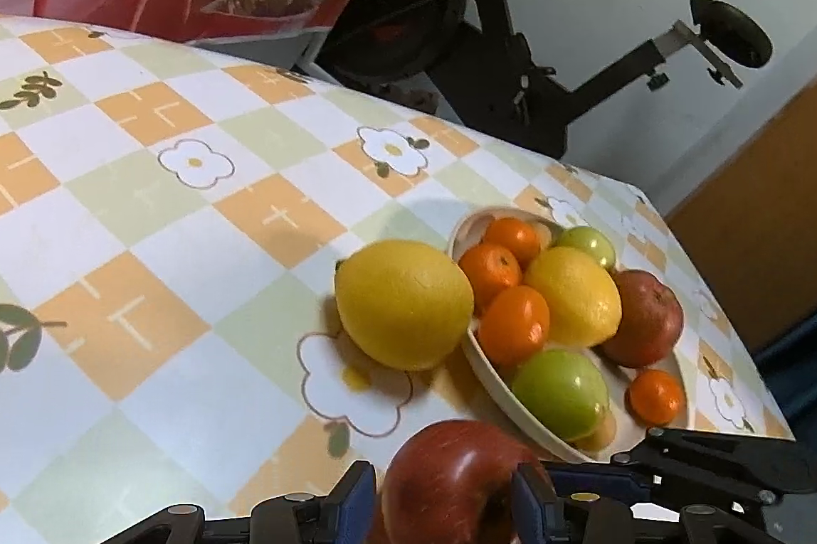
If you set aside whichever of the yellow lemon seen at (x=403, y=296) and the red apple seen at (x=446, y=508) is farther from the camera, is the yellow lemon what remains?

no

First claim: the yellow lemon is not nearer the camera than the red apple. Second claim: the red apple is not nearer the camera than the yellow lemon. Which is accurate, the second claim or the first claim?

the first claim

